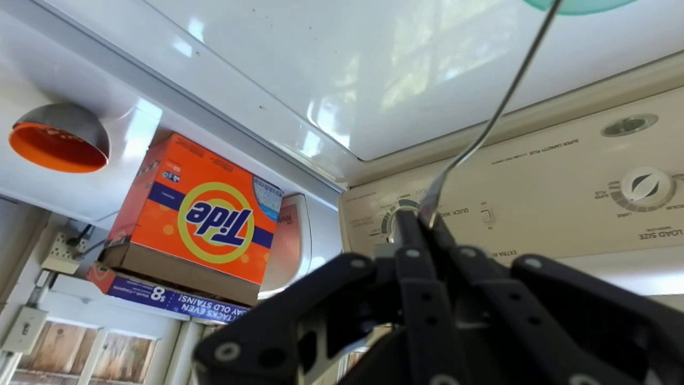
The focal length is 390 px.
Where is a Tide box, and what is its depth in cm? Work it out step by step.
Location: (198, 214)
Edges: (126, 195), (272, 238)
Size in the image = √((272 - 126)² + (238 - 195)²) = 152 px
Real size ≈ 24.1 cm
Depth = focal length × real size / size in the image = 390 × 24.1 / 152 = 61.8 cm
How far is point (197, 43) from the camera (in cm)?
42.8
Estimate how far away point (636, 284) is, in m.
0.408
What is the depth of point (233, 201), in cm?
66.1
